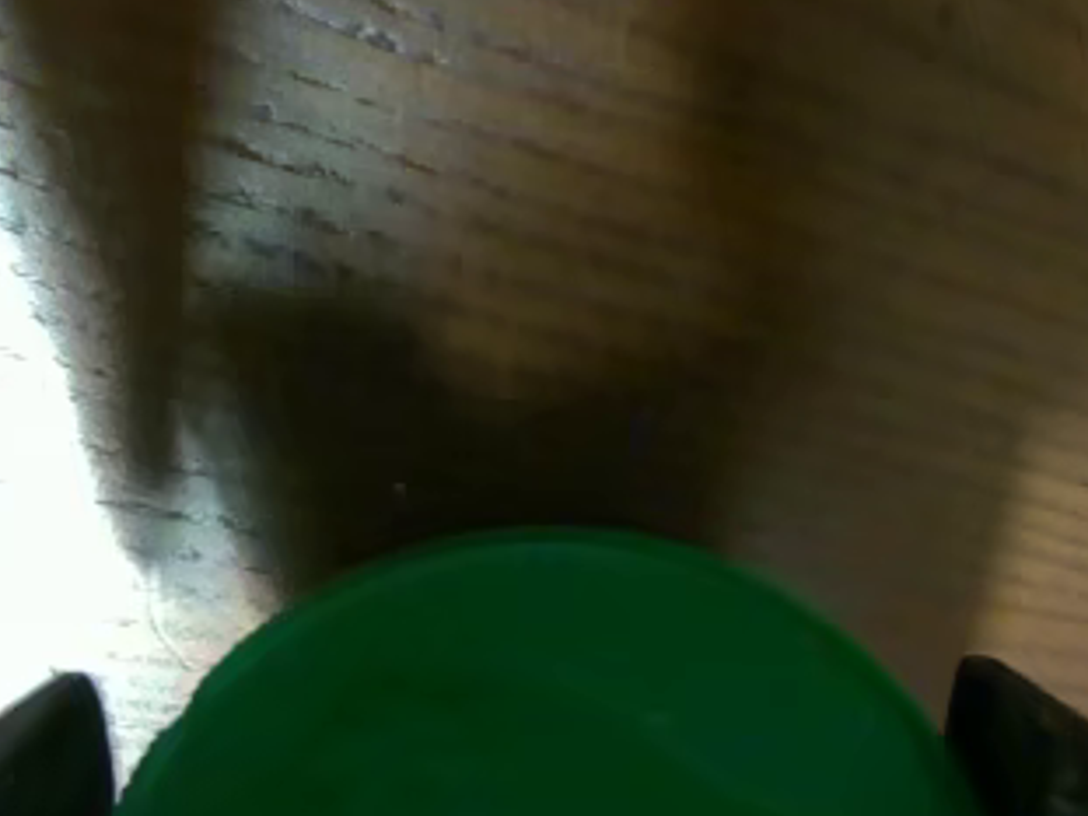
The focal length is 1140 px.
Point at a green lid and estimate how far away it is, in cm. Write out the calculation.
Position in the image: (544, 765)
Endpoints: (148, 759), (946, 759)
Size in pixels = 946 − 148 = 798 px
Actual size ≈ 5.8 cm
Depth = focal length × actual size / size in pixels = 1140 × 5.8 / 798 = 8.3 cm
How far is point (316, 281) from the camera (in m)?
0.086
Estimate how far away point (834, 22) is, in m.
0.078
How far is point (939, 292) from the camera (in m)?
0.095
